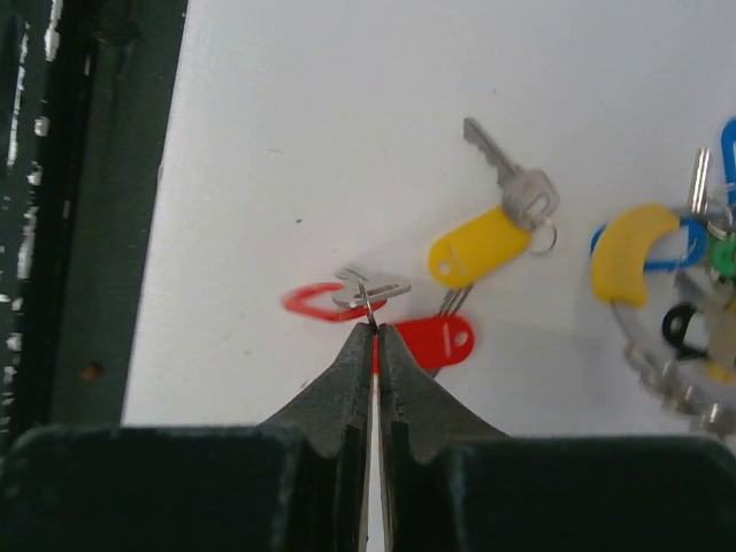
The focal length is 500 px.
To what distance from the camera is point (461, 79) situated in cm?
19.7

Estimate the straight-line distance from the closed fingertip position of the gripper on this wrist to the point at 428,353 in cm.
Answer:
6.4

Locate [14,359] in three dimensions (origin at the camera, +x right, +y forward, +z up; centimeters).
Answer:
(-13.5, 19.1, -3.2)

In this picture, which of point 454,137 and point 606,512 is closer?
point 606,512

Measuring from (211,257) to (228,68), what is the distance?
7.2cm

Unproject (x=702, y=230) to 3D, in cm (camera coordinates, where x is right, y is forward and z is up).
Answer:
(14.7, 21.2, 2.0)

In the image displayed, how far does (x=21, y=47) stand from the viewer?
6.89 inches

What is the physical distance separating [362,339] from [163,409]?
11.5 centimetres

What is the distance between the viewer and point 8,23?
0.173 metres

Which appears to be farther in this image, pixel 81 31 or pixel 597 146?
pixel 597 146

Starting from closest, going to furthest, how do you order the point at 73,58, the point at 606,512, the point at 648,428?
the point at 606,512 → the point at 73,58 → the point at 648,428

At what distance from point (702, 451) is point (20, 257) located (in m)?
0.215

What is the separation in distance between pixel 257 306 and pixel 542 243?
0.404 feet

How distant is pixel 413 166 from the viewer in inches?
7.88

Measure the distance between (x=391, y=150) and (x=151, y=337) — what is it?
0.121 m

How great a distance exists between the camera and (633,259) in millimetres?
201

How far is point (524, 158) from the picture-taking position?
0.674 feet

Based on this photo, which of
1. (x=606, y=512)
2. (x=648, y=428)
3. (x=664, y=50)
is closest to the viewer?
(x=606, y=512)

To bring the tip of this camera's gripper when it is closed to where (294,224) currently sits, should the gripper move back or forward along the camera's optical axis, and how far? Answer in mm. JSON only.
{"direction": "forward", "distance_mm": 49}

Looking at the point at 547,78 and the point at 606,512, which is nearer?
the point at 606,512

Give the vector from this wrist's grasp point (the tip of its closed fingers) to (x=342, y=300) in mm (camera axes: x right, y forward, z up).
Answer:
(-12, 55, 7)

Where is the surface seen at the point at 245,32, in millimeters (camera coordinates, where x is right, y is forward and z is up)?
(-46, 186, 91)

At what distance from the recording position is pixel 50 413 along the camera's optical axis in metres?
0.210

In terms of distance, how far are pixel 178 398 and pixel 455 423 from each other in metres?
0.156

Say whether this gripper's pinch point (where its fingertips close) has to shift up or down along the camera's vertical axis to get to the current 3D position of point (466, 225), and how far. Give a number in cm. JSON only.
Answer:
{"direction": "up", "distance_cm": 3.8}

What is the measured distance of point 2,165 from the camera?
18.0 cm

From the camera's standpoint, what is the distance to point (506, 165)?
203 mm
